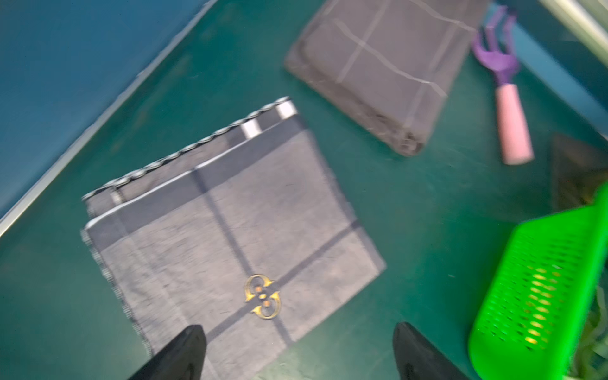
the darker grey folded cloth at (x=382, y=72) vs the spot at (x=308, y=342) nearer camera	The spot at (x=308, y=342).
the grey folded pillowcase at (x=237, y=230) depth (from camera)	0.205 m.
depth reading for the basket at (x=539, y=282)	0.207 m.
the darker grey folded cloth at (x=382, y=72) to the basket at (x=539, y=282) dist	0.258 m.
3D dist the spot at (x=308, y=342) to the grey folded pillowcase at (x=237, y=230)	0.124 m.
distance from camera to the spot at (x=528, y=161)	0.288 m.
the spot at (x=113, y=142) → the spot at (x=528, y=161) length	0.490 m.
